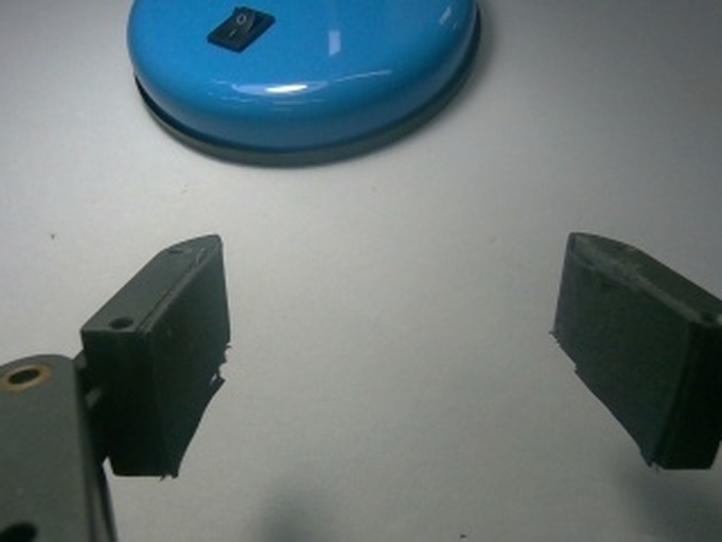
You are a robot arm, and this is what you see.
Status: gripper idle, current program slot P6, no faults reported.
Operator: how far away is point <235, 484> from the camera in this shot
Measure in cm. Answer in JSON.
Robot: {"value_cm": 12.0}
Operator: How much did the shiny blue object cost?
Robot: Can't tell from the photo.
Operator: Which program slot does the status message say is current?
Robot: The current program slot is P6.
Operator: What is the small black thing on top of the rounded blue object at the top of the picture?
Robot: It is a rocker switch.
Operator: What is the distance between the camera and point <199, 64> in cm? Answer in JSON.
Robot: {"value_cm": 16.8}
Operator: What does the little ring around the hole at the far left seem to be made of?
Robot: It seems to be made of a brass-coloured metal.
